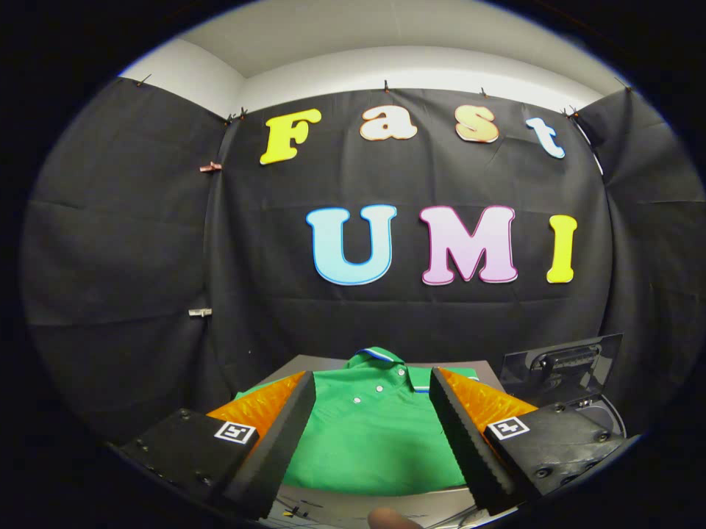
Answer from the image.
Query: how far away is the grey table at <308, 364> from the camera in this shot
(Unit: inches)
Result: 17.4 inches
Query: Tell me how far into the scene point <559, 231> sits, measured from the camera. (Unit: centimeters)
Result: 72.8 centimeters
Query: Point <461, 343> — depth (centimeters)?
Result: 81.0 centimeters
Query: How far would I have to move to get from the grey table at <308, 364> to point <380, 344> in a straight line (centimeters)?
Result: 47.8 centimeters
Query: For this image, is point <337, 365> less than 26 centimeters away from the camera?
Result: no
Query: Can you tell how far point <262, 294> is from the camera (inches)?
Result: 36.8 inches
